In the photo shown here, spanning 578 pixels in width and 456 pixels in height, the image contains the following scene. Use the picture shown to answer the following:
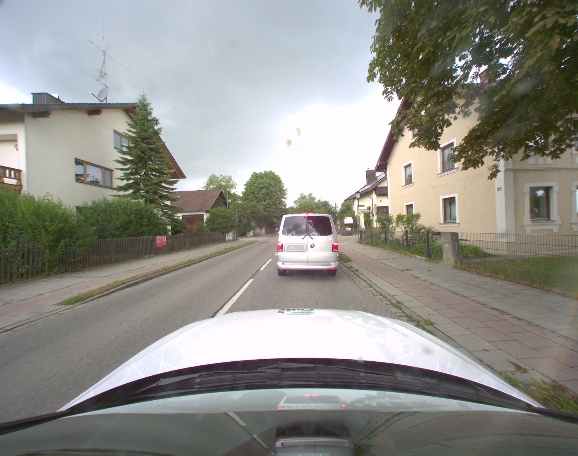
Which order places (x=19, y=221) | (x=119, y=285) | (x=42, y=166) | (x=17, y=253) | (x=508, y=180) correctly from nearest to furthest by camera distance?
(x=119, y=285) → (x=17, y=253) → (x=19, y=221) → (x=508, y=180) → (x=42, y=166)

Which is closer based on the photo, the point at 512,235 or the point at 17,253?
the point at 17,253

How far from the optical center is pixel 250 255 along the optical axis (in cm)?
1243

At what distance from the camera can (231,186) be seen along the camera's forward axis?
45271 millimetres

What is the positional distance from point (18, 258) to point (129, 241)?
12.3 ft

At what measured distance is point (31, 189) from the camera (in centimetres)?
1000

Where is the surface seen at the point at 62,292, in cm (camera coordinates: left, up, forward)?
(556, -158, 522)

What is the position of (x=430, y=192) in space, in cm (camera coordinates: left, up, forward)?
(-828, 206, 1304)

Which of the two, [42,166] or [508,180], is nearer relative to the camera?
[508,180]

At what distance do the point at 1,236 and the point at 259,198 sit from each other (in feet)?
135

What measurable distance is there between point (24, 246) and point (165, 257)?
16.6 feet

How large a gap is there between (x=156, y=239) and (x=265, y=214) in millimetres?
32595

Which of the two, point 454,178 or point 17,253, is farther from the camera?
point 454,178

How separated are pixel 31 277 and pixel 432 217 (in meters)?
17.4

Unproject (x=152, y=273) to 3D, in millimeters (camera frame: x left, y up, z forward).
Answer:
(4507, -1499, 6927)

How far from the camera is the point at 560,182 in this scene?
8.80m

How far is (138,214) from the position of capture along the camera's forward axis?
11458 millimetres

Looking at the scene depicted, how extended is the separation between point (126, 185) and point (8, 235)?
271 inches

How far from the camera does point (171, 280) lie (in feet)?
21.2

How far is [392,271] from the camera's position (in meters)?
7.00

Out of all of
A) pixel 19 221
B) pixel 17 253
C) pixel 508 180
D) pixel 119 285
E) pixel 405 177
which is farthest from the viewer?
pixel 405 177

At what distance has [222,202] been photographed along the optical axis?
44.1 m

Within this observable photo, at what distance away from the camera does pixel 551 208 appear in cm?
881
